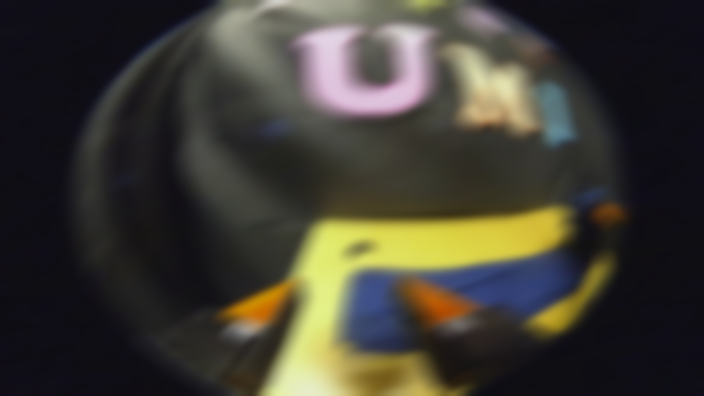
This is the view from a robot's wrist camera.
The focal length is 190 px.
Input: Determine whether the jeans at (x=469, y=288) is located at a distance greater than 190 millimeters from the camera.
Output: yes
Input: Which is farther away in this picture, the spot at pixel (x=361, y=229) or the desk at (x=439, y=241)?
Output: the spot at pixel (x=361, y=229)
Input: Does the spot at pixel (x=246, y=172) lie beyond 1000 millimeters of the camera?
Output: no
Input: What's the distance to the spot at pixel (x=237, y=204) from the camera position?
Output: 463 millimeters
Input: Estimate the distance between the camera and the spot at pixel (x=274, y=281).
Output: 620 millimeters
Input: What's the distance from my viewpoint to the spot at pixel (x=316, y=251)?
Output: 427 millimeters
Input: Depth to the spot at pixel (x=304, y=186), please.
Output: 473 millimeters
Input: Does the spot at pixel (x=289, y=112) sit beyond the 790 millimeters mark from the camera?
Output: no
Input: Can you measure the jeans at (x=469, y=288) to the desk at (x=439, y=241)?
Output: 173 millimeters
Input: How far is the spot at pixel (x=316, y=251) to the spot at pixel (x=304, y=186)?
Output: 191 millimeters
